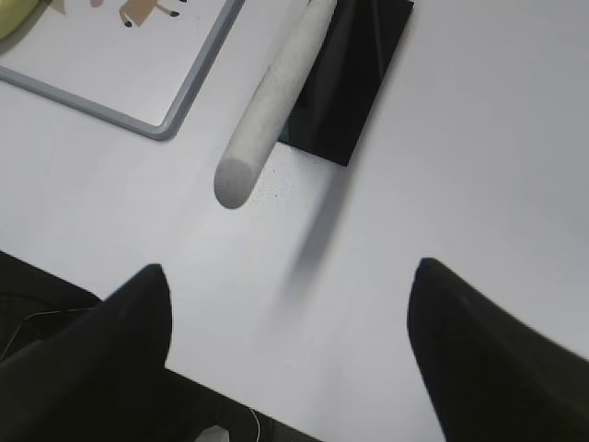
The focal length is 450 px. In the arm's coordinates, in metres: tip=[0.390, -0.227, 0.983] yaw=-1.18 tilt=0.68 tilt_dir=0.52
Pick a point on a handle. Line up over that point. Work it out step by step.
Handle: at (271, 97)
Spot straight below the gripper: (316, 311)
Gap right in the image ≈ -0.013 m
Gap up in the image ≈ 0.091 m
Image right, in the arm's axes = (cos(yaw), sin(yaw)) = (cos(-1.18), sin(-1.18)) = (0.381, -0.925)
Image up, in the arm's axes = (-sin(yaw), cos(yaw)) = (0.925, 0.381)
Move = gap right × image right + gap up × image up = -0.013 × (0.381, -0.925) + 0.091 × (0.925, 0.381) = (0.079, 0.047) m
New position = tip + move = (0.390, -0.227) + (0.079, 0.047) = (0.469, -0.180) m
Distance to move = √(0.079² + 0.047²) = 0.092 m
Lined up before the move (within 0.02 m)? 0.092 ≥ 0.02, so no
